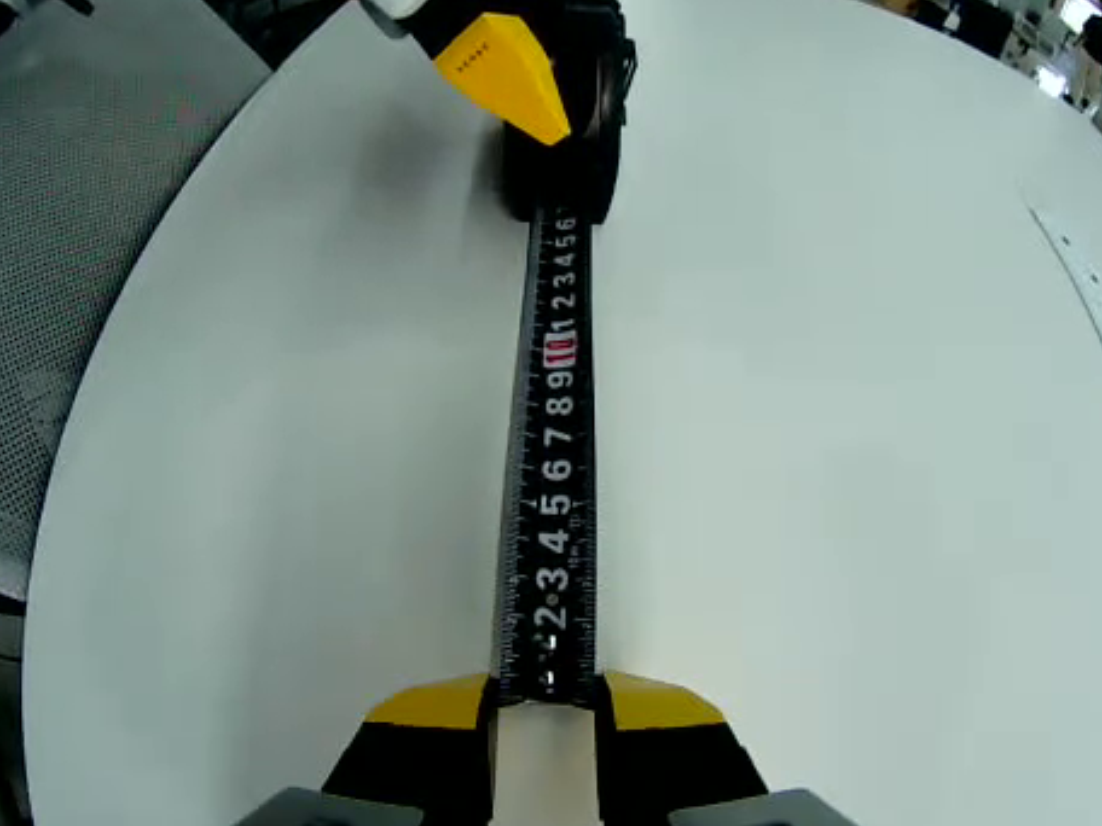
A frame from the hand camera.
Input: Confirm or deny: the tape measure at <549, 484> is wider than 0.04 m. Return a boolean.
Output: False
